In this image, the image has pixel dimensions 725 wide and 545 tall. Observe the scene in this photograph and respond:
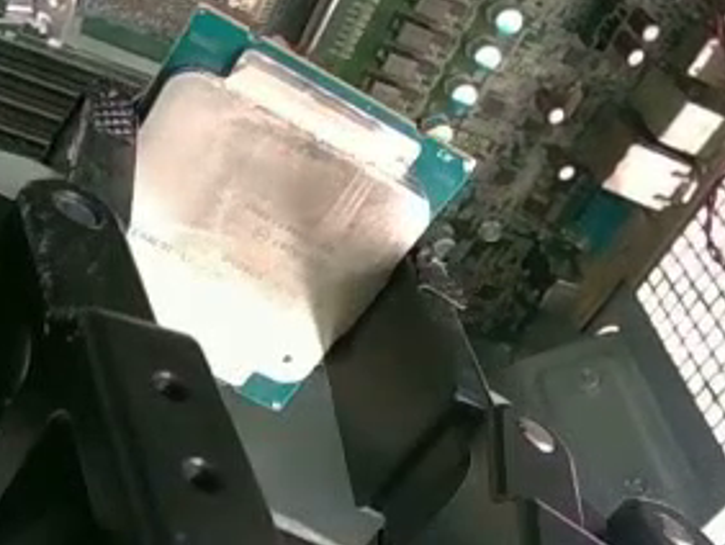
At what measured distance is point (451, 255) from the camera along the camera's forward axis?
372 millimetres

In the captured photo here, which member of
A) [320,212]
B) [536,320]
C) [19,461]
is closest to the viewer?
[19,461]

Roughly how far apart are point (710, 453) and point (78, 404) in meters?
0.240

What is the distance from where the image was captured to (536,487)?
0.367ft

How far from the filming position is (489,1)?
1.046ft

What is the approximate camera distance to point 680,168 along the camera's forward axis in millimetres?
327

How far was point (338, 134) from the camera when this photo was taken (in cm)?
13.9

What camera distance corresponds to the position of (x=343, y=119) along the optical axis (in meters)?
0.138

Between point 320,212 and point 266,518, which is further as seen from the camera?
point 320,212

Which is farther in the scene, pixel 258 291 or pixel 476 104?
pixel 476 104

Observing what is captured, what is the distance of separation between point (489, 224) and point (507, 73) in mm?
55

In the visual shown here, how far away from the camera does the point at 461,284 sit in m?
0.379

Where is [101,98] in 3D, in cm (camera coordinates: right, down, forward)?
(-3.5, -2.4, 13.5)

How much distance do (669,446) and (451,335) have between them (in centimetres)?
18.0

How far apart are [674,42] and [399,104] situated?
0.278ft

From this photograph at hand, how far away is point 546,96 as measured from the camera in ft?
1.103

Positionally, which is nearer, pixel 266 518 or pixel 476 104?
pixel 266 518

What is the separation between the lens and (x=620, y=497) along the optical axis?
0.933ft

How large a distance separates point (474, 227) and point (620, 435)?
0.094 metres

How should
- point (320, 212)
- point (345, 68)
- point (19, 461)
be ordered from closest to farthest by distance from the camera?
point (19, 461)
point (320, 212)
point (345, 68)

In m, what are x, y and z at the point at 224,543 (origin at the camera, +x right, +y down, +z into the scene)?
(-0.010, 0.019, 0.072)

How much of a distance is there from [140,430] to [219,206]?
0.068 m

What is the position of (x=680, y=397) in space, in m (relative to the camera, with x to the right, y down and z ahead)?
(0.089, 0.036, 0.308)
